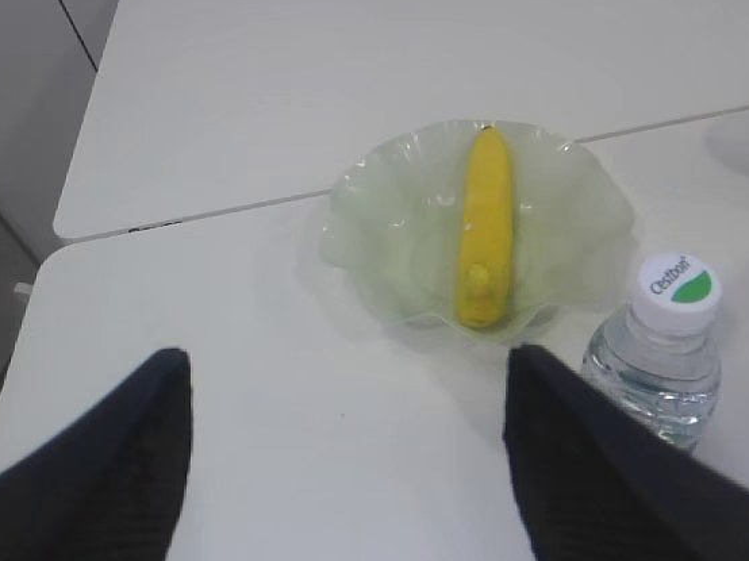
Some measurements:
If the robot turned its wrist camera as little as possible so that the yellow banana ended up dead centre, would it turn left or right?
right
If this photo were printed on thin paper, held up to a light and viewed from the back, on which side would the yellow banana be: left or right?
left
